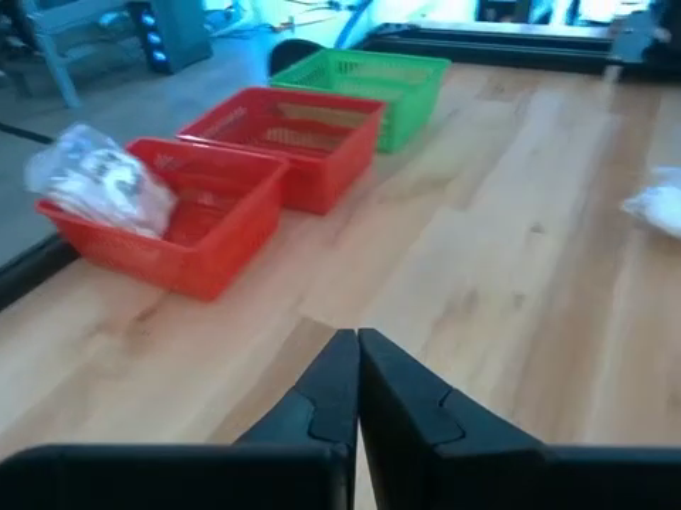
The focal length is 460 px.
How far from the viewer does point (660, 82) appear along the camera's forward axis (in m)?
0.515

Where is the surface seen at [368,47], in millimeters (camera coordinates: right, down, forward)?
(39, -298, 663)

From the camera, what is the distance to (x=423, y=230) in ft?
1.145

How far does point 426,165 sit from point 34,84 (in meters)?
4.114

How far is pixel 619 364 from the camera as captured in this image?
9.76 inches

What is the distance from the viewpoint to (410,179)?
1.331 feet

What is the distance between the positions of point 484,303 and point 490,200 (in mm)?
116

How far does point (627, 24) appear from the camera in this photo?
23.02 inches

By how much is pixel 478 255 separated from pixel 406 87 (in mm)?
248

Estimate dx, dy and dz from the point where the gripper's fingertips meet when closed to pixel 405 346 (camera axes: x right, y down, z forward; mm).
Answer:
(32, 33, 158)

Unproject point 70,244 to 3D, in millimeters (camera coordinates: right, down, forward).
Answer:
(-211, -8, 348)

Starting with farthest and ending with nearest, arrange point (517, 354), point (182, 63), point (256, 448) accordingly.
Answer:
point (182, 63) → point (517, 354) → point (256, 448)

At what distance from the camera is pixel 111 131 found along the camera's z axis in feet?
8.777

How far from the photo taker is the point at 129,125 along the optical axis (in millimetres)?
2702

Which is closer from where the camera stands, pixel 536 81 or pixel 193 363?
pixel 193 363

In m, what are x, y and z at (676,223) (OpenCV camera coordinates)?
(0.208, -0.020, 0.292)

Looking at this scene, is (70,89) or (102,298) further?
(70,89)

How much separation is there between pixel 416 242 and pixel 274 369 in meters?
0.142

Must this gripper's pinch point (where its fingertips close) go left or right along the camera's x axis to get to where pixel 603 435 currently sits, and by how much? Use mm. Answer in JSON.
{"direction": "right", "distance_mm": 118}

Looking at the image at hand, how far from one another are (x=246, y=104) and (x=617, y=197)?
336mm

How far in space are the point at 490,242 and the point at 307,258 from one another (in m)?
0.132

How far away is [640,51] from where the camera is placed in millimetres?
524

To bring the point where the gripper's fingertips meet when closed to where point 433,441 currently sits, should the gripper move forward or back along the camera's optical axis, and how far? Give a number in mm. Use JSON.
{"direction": "back", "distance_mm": 51}

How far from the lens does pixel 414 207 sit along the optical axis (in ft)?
1.223

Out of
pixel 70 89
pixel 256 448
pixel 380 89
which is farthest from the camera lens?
pixel 70 89

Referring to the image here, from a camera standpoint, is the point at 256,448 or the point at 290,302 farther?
the point at 290,302

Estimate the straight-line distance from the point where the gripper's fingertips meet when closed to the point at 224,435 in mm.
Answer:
157
